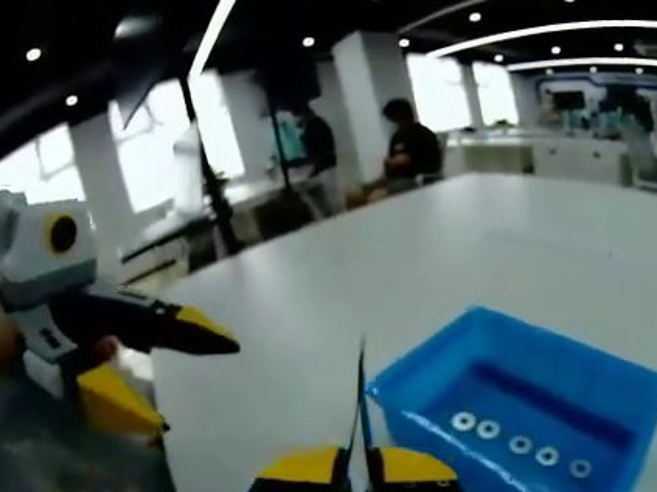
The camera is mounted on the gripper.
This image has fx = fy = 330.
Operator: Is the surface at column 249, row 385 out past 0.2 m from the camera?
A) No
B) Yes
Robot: B
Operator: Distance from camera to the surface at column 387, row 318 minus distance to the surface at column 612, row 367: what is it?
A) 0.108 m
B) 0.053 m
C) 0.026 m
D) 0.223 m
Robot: D
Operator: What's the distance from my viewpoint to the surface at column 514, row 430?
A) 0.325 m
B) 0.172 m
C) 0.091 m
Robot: B
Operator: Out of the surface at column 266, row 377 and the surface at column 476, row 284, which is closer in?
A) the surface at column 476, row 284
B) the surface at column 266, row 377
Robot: B
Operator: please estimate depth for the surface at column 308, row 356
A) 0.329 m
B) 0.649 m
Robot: A
